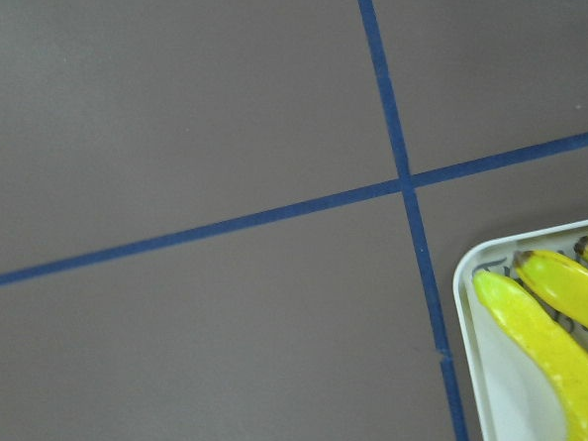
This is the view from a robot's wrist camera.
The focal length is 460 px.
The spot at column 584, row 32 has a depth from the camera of 0.331 meters.
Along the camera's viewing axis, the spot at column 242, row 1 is 0.359 meters out.
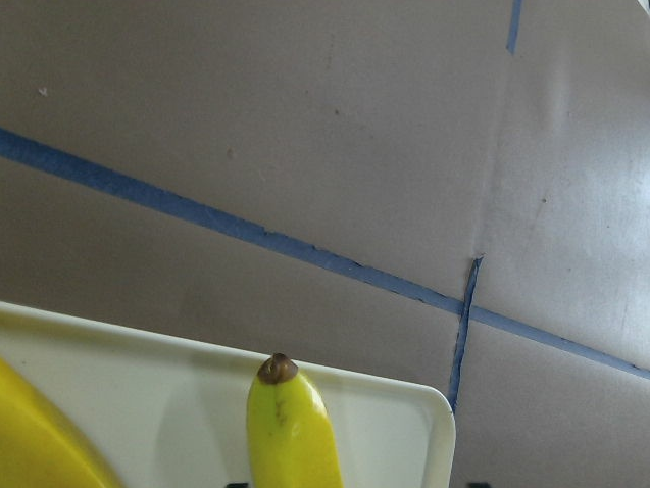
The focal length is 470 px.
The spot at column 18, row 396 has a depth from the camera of 0.154 meters.
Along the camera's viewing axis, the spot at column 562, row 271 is 0.411 meters out.
